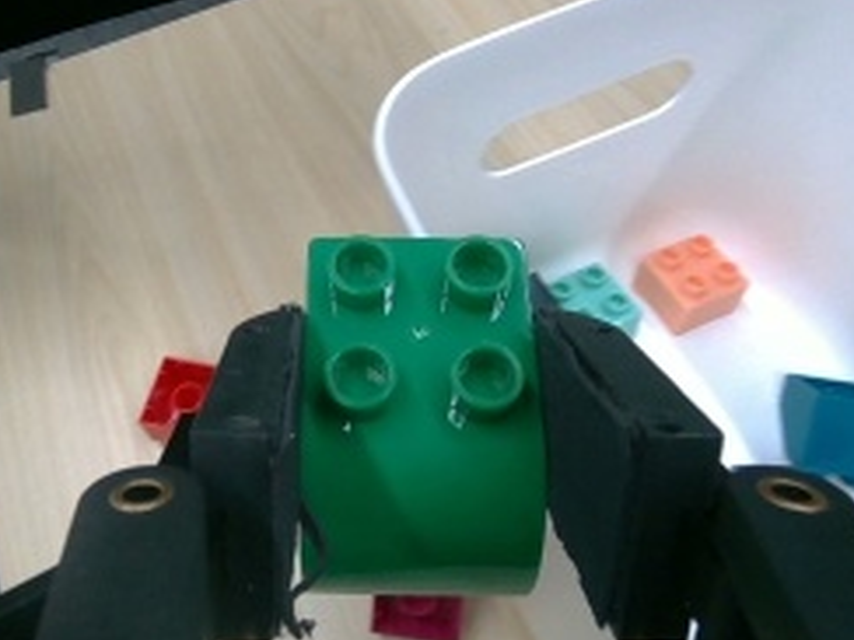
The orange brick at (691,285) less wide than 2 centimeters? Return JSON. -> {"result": false}
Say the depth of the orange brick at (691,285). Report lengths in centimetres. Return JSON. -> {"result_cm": 31.2}
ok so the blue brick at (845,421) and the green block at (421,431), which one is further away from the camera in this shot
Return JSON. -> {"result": "blue brick"}
